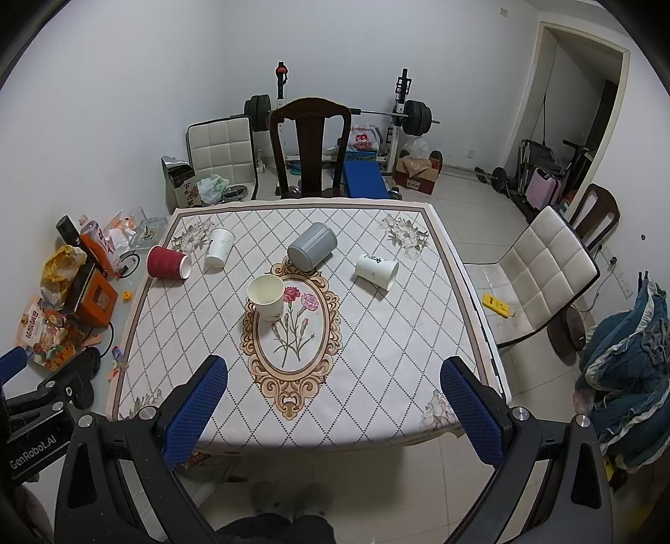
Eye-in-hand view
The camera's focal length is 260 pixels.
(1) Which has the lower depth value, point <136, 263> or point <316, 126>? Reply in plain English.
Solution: It looks like point <136, 263> is nearer.
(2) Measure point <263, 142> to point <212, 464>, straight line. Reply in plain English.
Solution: ~244.9 cm
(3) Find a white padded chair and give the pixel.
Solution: <544, 268>
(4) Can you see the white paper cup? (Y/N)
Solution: Y
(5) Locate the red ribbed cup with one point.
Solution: <168, 263>
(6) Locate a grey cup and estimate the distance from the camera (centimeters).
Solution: <312, 250>, 58.9 cm
